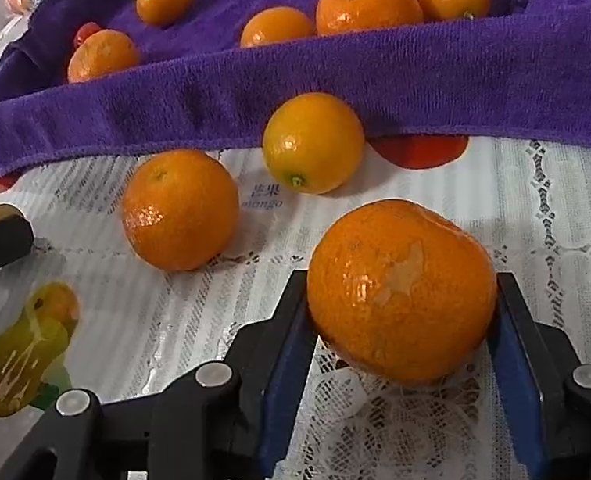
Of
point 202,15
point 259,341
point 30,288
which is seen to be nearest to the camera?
point 259,341

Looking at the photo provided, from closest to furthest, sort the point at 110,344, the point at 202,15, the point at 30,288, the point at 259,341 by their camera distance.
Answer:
the point at 259,341 < the point at 110,344 < the point at 30,288 < the point at 202,15

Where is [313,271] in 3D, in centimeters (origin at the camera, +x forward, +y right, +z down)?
(11.1, 0.4, 0.7)

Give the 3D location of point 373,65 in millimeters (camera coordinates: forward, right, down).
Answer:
(152, 25, -58)

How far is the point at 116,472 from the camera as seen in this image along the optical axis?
7.8cm

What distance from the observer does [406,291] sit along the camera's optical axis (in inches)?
3.82

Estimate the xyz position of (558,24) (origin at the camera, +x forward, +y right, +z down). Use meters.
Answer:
(0.121, 0.080, -0.066)

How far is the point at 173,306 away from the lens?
0.536 feet

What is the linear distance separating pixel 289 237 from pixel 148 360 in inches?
2.54

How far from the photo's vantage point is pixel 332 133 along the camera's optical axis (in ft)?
0.49

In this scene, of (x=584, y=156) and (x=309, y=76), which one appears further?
(x=309, y=76)

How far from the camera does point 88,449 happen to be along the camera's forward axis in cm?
7.0

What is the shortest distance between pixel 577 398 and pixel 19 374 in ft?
0.62

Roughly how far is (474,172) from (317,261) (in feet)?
0.24

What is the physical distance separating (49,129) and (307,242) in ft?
0.52

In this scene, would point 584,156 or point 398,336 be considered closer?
point 398,336

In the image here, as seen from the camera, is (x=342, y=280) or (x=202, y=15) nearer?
(x=342, y=280)

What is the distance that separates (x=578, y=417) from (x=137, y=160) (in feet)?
0.67

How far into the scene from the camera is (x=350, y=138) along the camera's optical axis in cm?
15.1

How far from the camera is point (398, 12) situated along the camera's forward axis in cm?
16.0

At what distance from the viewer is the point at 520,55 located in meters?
0.13

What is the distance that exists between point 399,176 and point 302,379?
0.09 meters

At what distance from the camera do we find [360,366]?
0.11m
